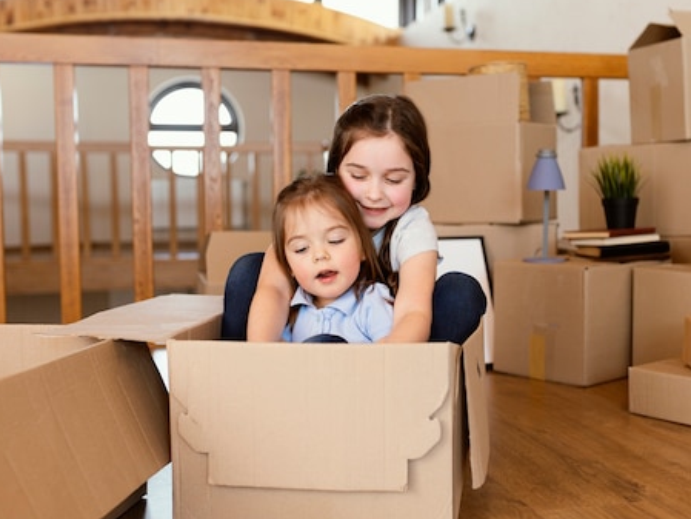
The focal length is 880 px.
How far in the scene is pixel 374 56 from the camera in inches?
108

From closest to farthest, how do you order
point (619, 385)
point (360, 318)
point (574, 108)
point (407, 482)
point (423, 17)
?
point (407, 482) → point (360, 318) → point (619, 385) → point (574, 108) → point (423, 17)

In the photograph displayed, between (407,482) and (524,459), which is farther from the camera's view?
(524,459)

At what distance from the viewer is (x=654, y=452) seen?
156 centimetres

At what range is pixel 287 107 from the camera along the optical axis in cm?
274

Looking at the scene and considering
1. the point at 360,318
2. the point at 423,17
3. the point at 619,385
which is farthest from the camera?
the point at 423,17

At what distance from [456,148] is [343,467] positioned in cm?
155

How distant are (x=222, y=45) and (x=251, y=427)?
1750mm

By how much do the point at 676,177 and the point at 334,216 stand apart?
1.43 metres

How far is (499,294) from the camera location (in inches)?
94.5

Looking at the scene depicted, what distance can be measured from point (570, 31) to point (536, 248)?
7.57ft

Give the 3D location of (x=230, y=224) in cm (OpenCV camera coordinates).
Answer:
(-98, -30, 759)

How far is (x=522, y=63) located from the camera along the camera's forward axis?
104 inches

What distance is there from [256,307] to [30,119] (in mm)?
7565

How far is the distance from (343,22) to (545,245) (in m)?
6.07

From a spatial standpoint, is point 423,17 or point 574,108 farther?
point 423,17

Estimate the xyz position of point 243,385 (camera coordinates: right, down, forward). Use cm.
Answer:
(-13, 16, 113)

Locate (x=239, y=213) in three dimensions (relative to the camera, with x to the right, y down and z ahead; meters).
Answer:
(-0.97, -0.42, 8.15)

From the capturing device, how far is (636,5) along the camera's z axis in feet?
12.6

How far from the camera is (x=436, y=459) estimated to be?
43.7 inches

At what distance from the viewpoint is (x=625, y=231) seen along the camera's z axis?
2350mm

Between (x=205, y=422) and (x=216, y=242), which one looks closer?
(x=205, y=422)

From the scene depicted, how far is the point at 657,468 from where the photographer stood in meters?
1.45
